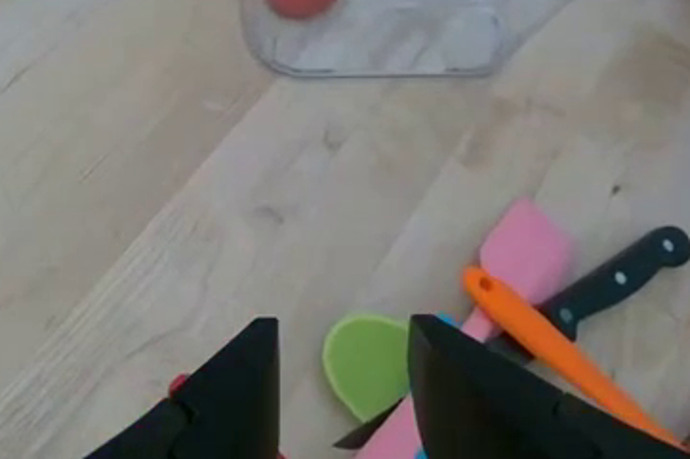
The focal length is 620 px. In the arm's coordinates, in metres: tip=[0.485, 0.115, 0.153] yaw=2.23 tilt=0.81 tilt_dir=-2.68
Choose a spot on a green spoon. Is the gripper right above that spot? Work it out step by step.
Green spoon: at (366, 362)
Going straight down, the gripper lands at: (232, 438)
Offset right in the picture ≈ 0.053 m
Offset up in the picture ≈ 0.029 m
Picture right, in the arm's axes = (cos(yaw), sin(yaw)) = (cos(2.23), sin(2.23)) = (-0.612, 0.790)
Picture up, in the arm's axes = (-sin(yaw), cos(yaw)) = (-0.790, -0.612)
Move = offset right × picture right + offset up × picture up = 0.053 × (-0.612, 0.790) + 0.029 × (-0.790, -0.612) = (-0.055, 0.024) m
Target = tip + move = (0.485, 0.115) + (-0.055, 0.024) = (0.430, 0.139) m
Distance to move = √((-0.055)² + 0.024²) = 0.060 m
Lined up (within 0.02 m)? 0.060 ≥ 0.02, so no
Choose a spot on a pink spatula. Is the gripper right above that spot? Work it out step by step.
Pink spatula: at (527, 242)
Going straight down, the gripper lands at: (232, 438)
Offset right in the picture ≈ 0.134 m
Offset up in the picture ≈ 0.088 m
Picture right, in the arm's axes = (cos(yaw), sin(yaw)) = (cos(2.23), sin(2.23)) = (-0.612, 0.790)
Picture up, in the arm's axes = (-sin(yaw), cos(yaw)) = (-0.790, -0.612)
Move = offset right × picture right + offset up × picture up = 0.134 × (-0.612, 0.790) + 0.088 × (-0.790, -0.612) = (-0.152, 0.052) m
Target = tip + move = (0.485, 0.115) + (-0.152, 0.052) = (0.333, 0.167) m
Distance to move = √((-0.152)² + 0.052²) = 0.161 m
Lined up (within 0.02 m)? 0.161 ≥ 0.02, so no
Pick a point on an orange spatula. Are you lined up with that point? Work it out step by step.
Orange spatula: at (553, 347)
Going straight down, the gripper lands at: (232, 438)
Offset right in the picture ≈ 0.126 m
Offset up in the picture ≈ 0.033 m
Picture right, in the arm's axes = (cos(yaw), sin(yaw)) = (cos(2.23), sin(2.23)) = (-0.612, 0.790)
Picture up, in the arm's axes = (-sin(yaw), cos(yaw)) = (-0.790, -0.612)
Move = offset right × picture right + offset up × picture up = 0.126 × (-0.612, 0.790) + 0.033 × (-0.790, -0.612) = (-0.103, 0.079) m
Target = tip + move = (0.485, 0.115) + (-0.103, 0.079) = (0.382, 0.194) m
Distance to move = √((-0.103)² + 0.079²) = 0.130 m
Lined up (within 0.02 m)? 0.130 ≥ 0.02, so no
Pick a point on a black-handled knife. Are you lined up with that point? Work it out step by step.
Black-handled knife: at (620, 277)
Going straight down, the gripper lands at: (232, 438)
Offset right in the picture ≈ 0.172 m
Offset up in the picture ≈ 0.070 m
Picture right, in the arm's axes = (cos(yaw), sin(yaw)) = (cos(2.23), sin(2.23)) = (-0.612, 0.790)
Picture up, in the arm's axes = (-sin(yaw), cos(yaw)) = (-0.790, -0.612)
Move = offset right × picture right + offset up × picture up = 0.172 × (-0.612, 0.790) + 0.070 × (-0.790, -0.612) = (-0.161, 0.093) m
Target = tip + move = (0.485, 0.115) + (-0.161, 0.093) = (0.324, 0.208) m
Distance to move = √((-0.161)² + 0.093²) = 0.186 m
Lined up (within 0.02 m)? 0.186 ≥ 0.02, so no
